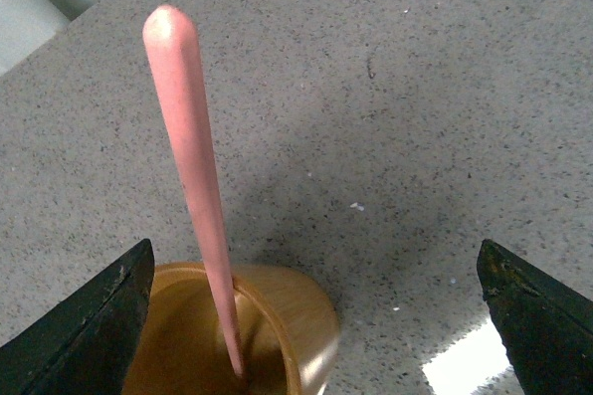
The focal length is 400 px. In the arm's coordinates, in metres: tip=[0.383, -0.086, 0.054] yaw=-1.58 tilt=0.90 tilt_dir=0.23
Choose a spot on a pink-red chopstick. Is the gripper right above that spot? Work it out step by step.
Pink-red chopstick: at (192, 159)
Where the gripper would land: (358, 279)
Gap right in the picture ≈ -0.014 m
Gap up in the picture ≈ 0.012 m
Picture right, in the arm's axes = (cos(yaw), sin(yaw)) = (cos(-1.58), sin(-1.58)) = (-0.009, -1.000)
Picture up, in the arm's axes = (-sin(yaw), cos(yaw)) = (1.000, -0.009)
Move = gap right × picture right + gap up × picture up = -0.014 × (-0.009, -1.000) + 0.012 × (1.000, -0.009) = (0.012, 0.014) m
Target = tip + move = (0.383, -0.086) + (0.012, 0.014) = (0.395, -0.072) m
Length of the move = √(0.012² + 0.014²) = 0.018 m
Lined up (within 0.02 m)? 0.018 < 0.02, so yes
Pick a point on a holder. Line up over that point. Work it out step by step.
Holder: at (285, 325)
Where the gripper would land: (358, 279)
Gap right in the picture ≈ -0.014 m
Gap up in the picture ≈ -0.020 m
Picture right, in the arm's axes = (cos(yaw), sin(yaw)) = (cos(-1.58), sin(-1.58)) = (-0.009, -1.000)
Picture up, in the arm's axes = (-sin(yaw), cos(yaw)) = (1.000, -0.009)
Move = gap right × picture right + gap up × picture up = -0.014 × (-0.009, -1.000) + (-0.020) × (1.000, -0.009) = (-0.020, 0.014) m
Target = tip + move = (0.383, -0.086) + (-0.020, 0.014) = (0.363, -0.072) m
Length of the move = √((-0.020)² + 0.014²) = 0.024 m
Lined up to begin with (within 0.02 m)? 0.024 ≥ 0.02, so no
